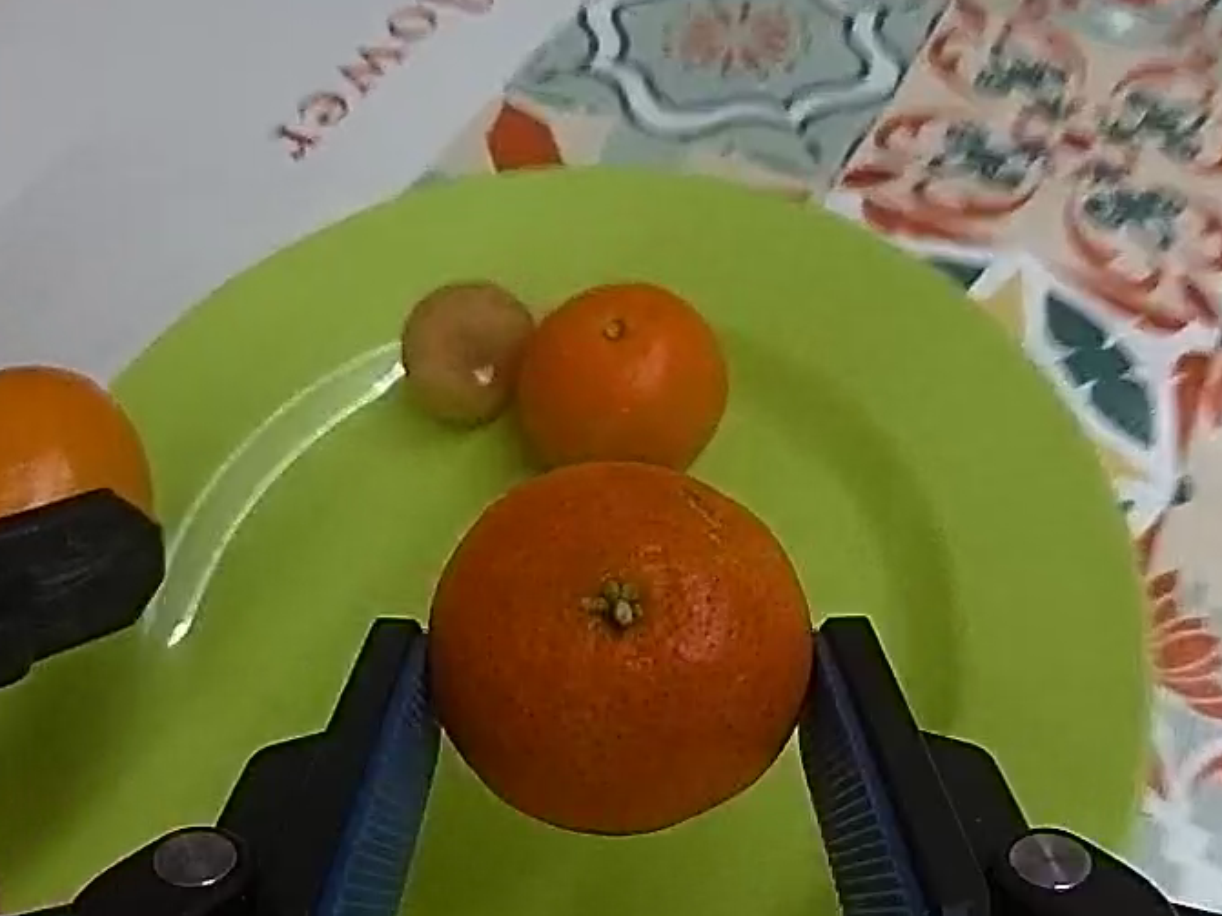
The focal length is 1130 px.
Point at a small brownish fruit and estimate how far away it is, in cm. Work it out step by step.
Pixel: (468, 352)
Edges: (439, 424), (481, 282)
Size in the image = √((481 − 439)² + (424 − 282)²) = 148 px
Actual size ≈ 3.0 cm
Depth = focal length × actual size / size in the image = 1130 × 3.0 / 148 = 22.9 cm
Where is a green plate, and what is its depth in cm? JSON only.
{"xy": [896, 366], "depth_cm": 21.6}
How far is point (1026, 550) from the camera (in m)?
0.188
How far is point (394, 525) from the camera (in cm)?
22.2
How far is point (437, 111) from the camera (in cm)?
30.7
